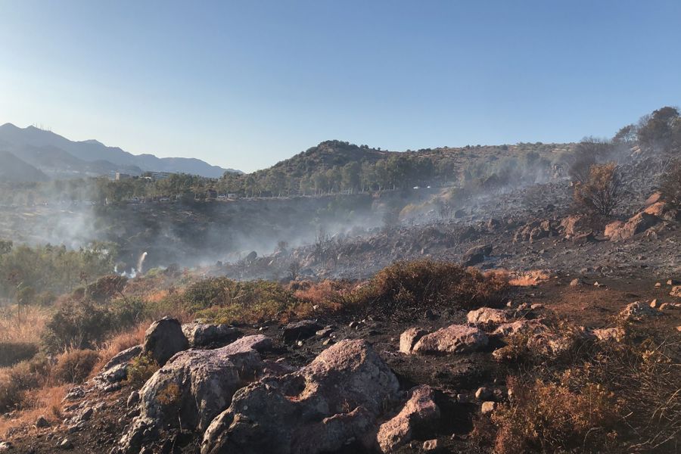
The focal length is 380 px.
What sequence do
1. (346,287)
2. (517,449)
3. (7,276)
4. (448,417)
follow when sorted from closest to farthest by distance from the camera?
(517,449) → (448,417) → (346,287) → (7,276)

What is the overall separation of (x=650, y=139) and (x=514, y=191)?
53.1 feet

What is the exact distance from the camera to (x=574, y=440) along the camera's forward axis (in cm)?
294

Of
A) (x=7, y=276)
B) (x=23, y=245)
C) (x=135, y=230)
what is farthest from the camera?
(x=135, y=230)

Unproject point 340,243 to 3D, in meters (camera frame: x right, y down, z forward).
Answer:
(0.03, 1.24, 28.88)

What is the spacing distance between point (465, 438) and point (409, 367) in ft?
4.30

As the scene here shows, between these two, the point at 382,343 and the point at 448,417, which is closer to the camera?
the point at 448,417

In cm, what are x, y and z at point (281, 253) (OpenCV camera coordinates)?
(-506, 222, 3225)

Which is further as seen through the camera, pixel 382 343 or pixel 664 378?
pixel 382 343

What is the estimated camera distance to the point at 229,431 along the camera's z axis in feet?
11.0

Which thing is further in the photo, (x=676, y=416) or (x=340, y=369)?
(x=340, y=369)

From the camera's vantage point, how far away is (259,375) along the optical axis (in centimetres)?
443

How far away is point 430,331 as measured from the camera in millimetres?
5555

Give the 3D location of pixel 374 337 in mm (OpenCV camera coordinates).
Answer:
(530, 1745, 5961)

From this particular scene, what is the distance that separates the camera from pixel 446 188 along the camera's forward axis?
202ft

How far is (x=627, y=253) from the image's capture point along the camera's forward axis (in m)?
12.1

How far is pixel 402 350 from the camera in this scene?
518cm

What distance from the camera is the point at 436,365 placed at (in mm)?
4578

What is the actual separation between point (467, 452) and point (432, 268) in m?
4.90

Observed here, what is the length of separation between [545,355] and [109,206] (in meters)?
52.5

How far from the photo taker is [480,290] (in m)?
7.21

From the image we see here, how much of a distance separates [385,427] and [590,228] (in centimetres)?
1714

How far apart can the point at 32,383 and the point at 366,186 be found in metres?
63.6
